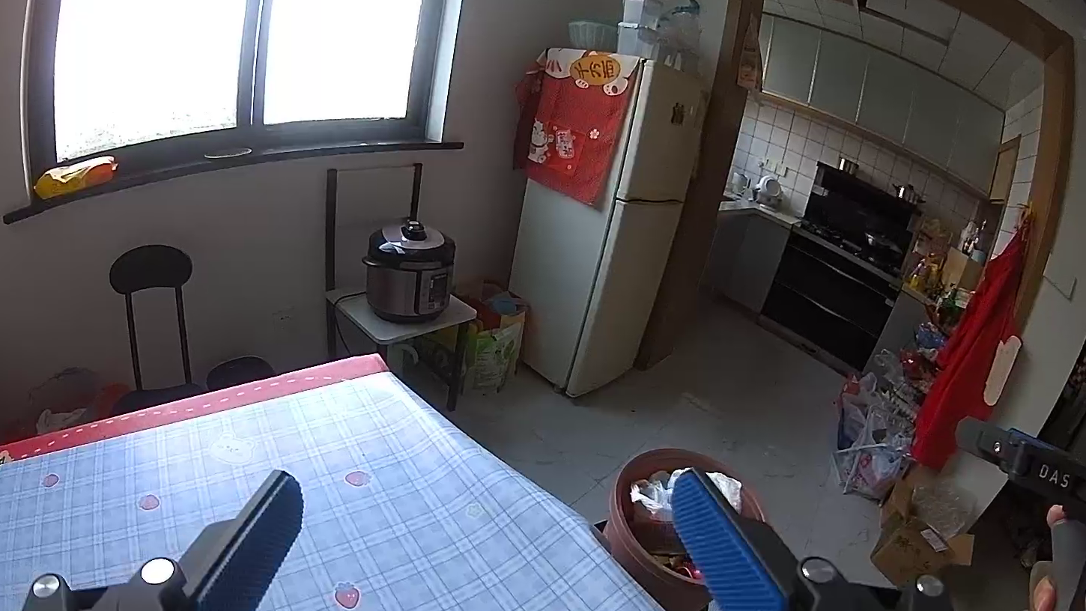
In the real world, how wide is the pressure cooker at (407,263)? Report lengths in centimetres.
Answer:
26.3 centimetres
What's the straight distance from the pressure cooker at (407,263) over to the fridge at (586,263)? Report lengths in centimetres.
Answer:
69.7 centimetres
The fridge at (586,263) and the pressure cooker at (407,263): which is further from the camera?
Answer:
The fridge
